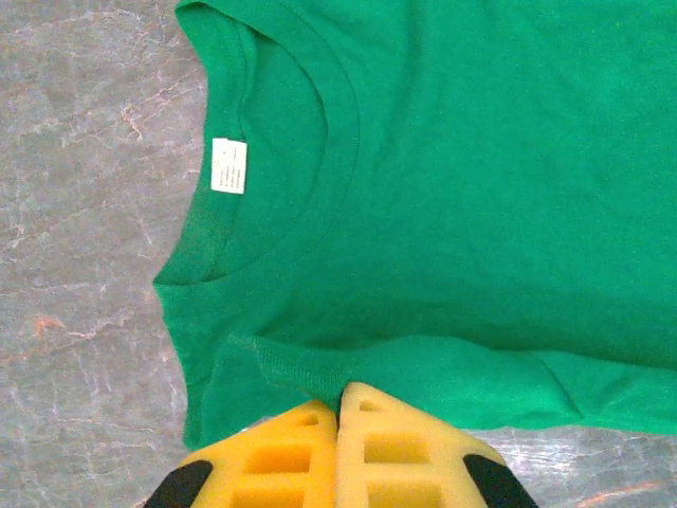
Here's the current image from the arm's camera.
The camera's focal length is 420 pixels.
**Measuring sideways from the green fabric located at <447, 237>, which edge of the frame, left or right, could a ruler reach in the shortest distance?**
right

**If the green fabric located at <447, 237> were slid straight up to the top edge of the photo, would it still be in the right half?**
yes

